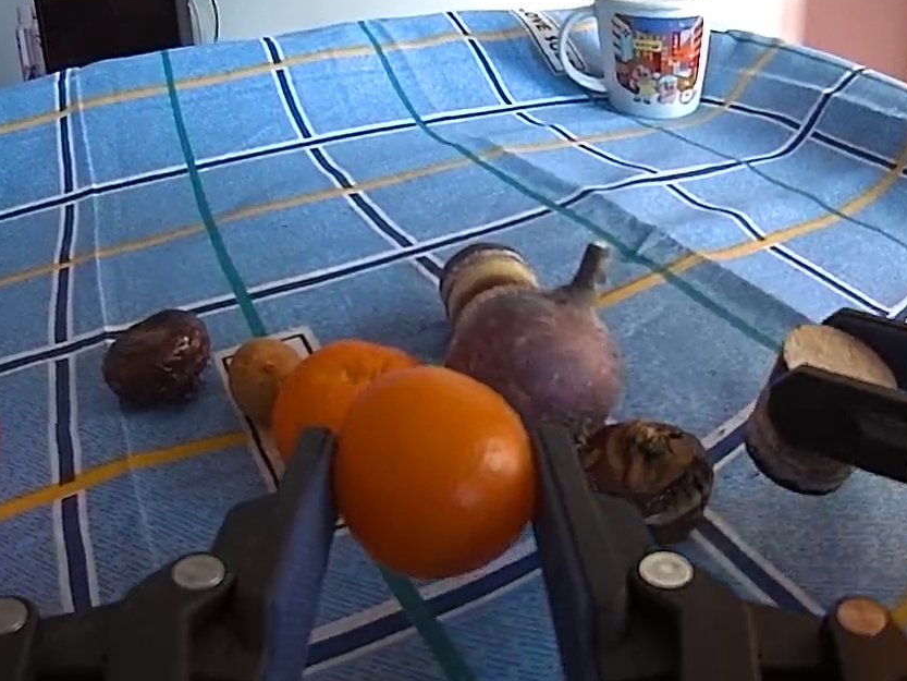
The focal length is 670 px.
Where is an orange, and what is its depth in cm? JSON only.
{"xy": [436, 463], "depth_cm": 10.3}
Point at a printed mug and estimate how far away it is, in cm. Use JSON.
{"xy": [653, 40], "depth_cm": 43.5}
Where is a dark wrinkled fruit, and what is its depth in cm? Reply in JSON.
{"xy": [157, 360], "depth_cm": 19.7}
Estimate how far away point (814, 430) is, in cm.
12.4
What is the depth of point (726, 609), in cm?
6.8
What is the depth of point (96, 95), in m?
0.399
